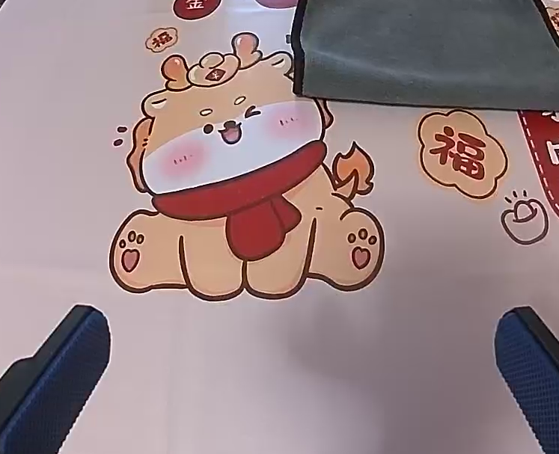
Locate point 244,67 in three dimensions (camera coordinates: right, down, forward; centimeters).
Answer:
(-3.5, -15.2, 42.2)

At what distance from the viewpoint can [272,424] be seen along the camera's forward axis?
0.288m

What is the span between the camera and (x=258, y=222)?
351mm

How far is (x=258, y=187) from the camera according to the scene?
365 millimetres

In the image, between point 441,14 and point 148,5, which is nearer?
point 441,14

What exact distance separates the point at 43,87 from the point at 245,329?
1.109ft

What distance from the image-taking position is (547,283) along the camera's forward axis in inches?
12.31

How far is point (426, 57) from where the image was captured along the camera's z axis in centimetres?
40.1

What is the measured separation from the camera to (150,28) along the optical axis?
1.509 ft

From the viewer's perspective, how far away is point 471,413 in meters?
0.279

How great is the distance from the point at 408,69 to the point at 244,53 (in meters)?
0.162

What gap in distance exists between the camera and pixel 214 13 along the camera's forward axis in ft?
1.518

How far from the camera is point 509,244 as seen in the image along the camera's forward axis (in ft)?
1.079

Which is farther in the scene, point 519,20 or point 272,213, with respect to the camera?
point 519,20

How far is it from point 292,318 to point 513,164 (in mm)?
229

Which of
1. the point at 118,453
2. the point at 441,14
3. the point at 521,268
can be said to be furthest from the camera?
the point at 441,14

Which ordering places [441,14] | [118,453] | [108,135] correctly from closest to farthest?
[118,453], [108,135], [441,14]

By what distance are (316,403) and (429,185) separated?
191mm

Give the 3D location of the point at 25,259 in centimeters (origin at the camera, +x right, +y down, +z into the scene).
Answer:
(-21.4, 3.2, 34.8)

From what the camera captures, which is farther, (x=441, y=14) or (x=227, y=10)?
(x=227, y=10)

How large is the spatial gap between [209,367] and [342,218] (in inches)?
5.83

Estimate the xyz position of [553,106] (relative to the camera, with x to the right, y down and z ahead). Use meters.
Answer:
(0.261, -0.109, 0.372)

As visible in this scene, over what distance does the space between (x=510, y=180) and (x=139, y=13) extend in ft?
1.415
